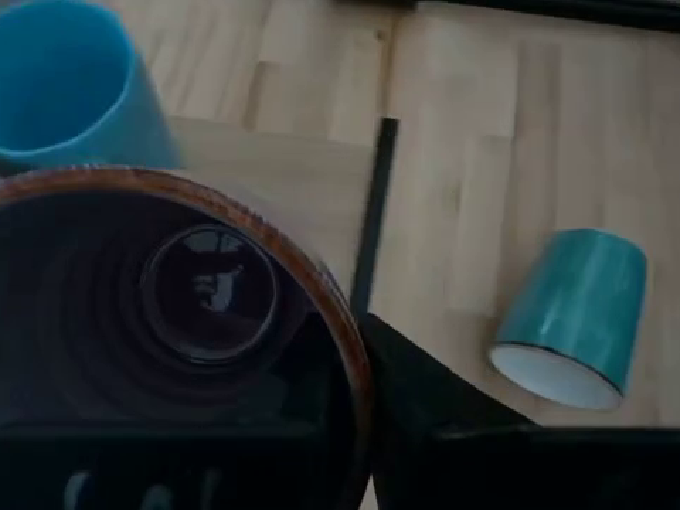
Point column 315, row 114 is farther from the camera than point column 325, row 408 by 16.3 inches.
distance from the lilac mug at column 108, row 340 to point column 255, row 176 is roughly 7.0 inches
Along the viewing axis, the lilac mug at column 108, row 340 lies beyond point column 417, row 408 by 2.7 inches.
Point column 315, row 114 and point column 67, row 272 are 15.4 inches apart.
